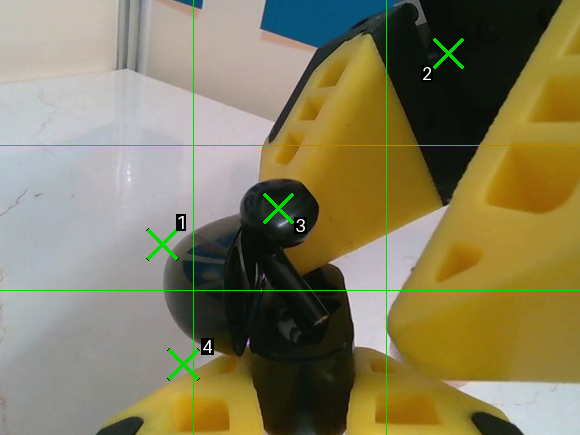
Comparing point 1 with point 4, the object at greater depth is point 1.
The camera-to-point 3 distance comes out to 7.9cm.
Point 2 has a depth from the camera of 11.3cm.
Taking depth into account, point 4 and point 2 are 20.3cm apart.
